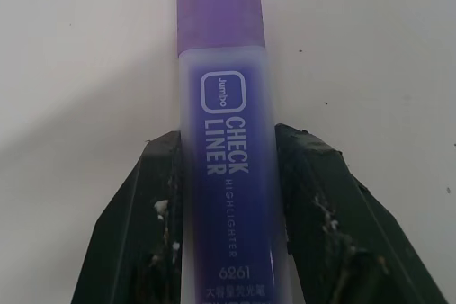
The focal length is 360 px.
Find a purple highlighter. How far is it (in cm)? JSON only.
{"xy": [237, 252], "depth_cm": 8.0}
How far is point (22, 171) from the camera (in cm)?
10.9
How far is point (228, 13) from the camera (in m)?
0.099
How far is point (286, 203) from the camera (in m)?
0.082
